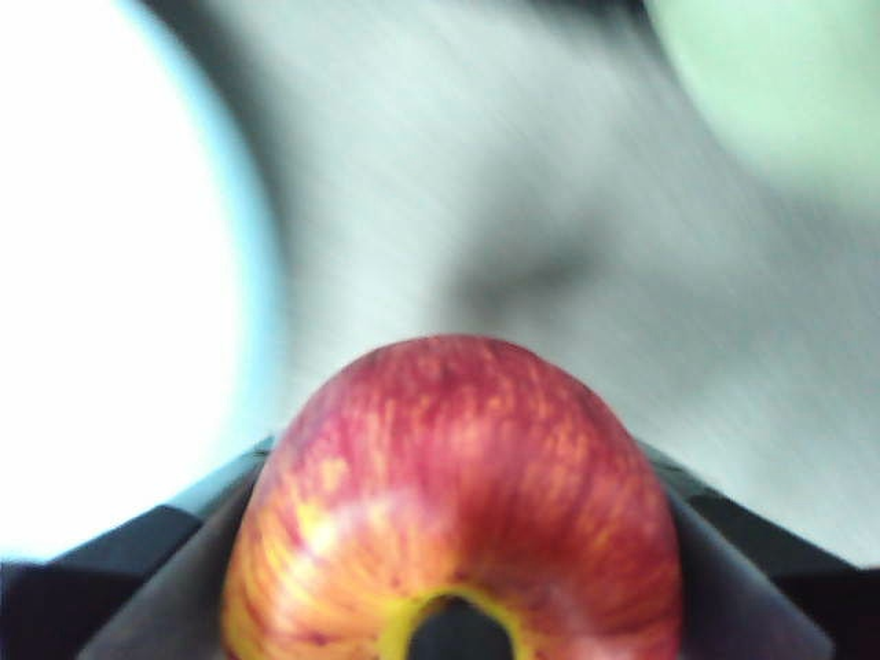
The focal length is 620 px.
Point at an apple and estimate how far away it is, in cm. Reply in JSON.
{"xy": [454, 470], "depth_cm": 6.8}
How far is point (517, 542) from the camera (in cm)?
6.7
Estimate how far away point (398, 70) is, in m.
0.173
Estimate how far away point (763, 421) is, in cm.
17.1
